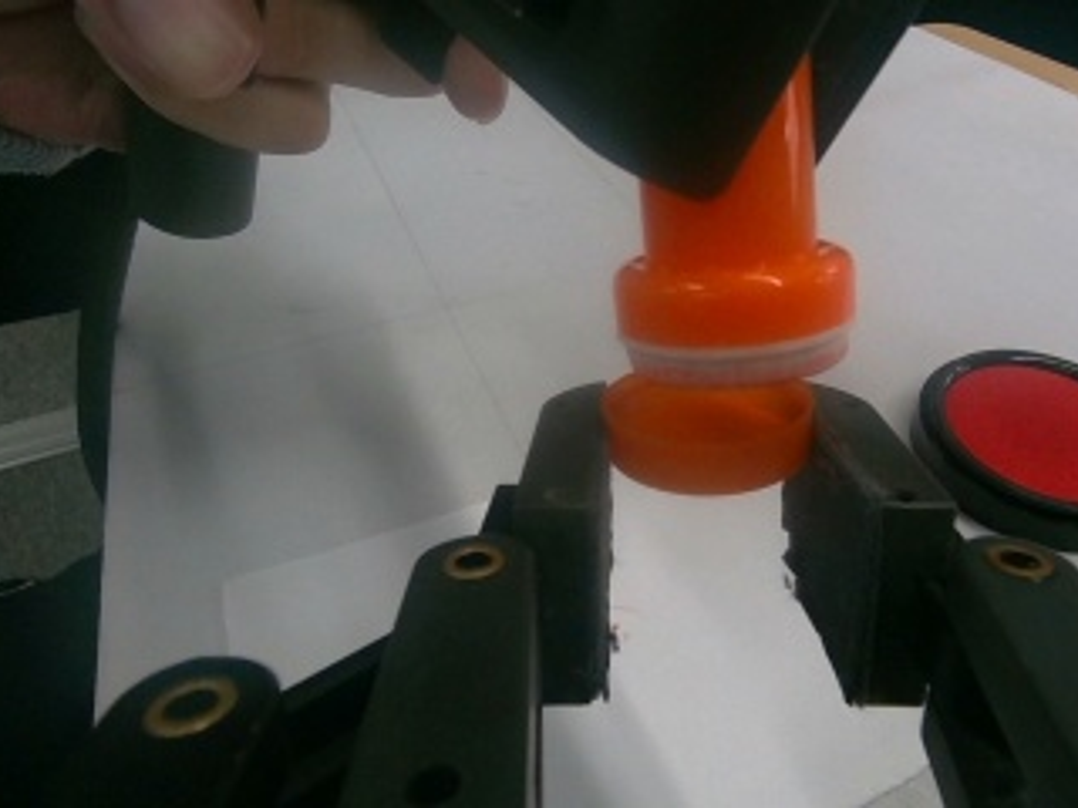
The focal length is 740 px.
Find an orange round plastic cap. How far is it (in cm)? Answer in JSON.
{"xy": [702, 442], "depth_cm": 7.7}
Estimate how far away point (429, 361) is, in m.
0.239
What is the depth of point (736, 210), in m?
0.065
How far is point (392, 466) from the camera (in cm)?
20.7
